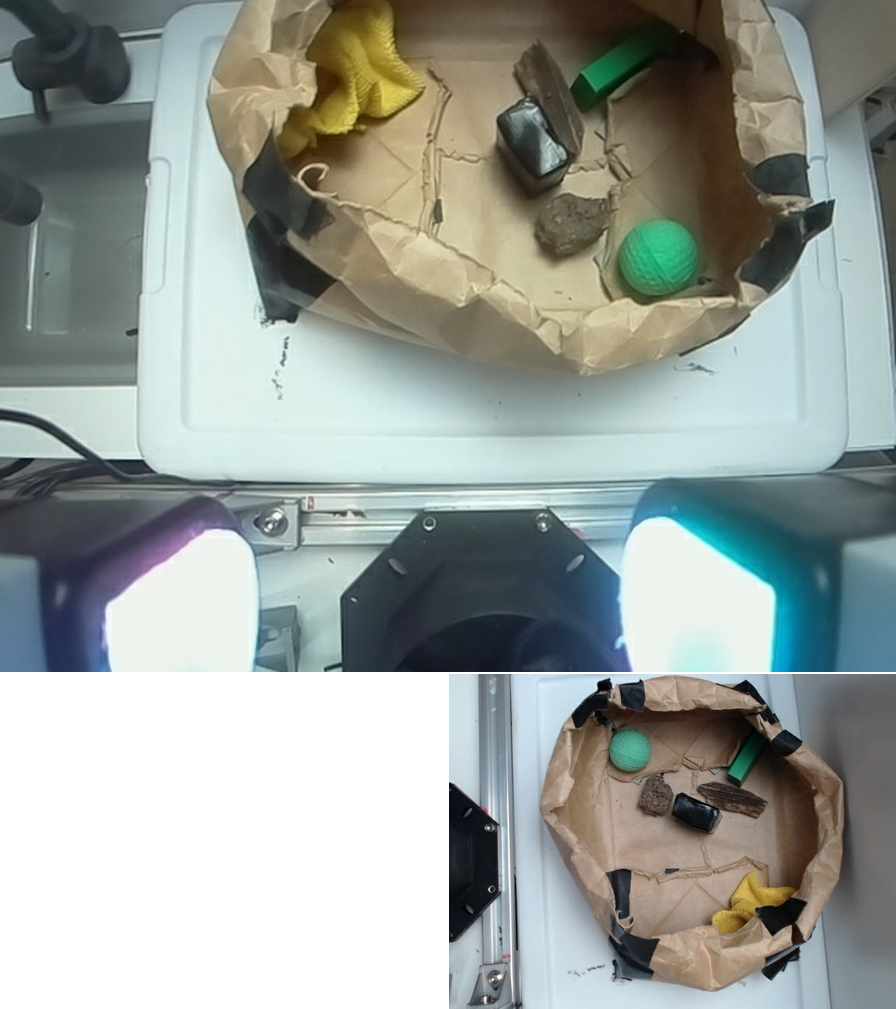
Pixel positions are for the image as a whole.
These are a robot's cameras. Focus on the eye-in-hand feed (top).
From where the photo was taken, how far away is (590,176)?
0.987 ft

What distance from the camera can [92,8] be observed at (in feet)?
0.94

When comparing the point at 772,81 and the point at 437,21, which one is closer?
the point at 772,81

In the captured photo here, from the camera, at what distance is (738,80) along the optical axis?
8.17 inches

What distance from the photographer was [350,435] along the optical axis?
27.8 cm

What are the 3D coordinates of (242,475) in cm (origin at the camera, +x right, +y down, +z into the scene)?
(-11.3, 7.7, 27.3)

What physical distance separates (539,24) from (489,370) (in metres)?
0.21

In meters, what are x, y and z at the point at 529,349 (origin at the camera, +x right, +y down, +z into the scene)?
(0.028, 0.005, 0.179)

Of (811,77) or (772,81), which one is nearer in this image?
(772,81)

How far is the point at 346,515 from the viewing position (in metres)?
0.27

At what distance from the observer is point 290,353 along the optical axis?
0.927 ft

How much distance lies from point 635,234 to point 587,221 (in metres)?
0.03

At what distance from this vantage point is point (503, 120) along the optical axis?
257mm

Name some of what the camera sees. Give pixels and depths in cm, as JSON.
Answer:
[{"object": "green rectangular block", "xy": [622, 61], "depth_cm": 28.0}, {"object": "brown paper basin", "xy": [463, 286], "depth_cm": 17.2}, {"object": "yellow cloth", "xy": [352, 76], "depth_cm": 25.5}, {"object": "white lid", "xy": [494, 410], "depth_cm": 28.1}, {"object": "black box", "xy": [533, 137], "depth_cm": 25.5}, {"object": "green ball", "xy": [659, 257], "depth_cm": 26.3}]

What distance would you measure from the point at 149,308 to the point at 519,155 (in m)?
0.22

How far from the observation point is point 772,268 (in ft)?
0.58

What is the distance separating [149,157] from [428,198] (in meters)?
0.17
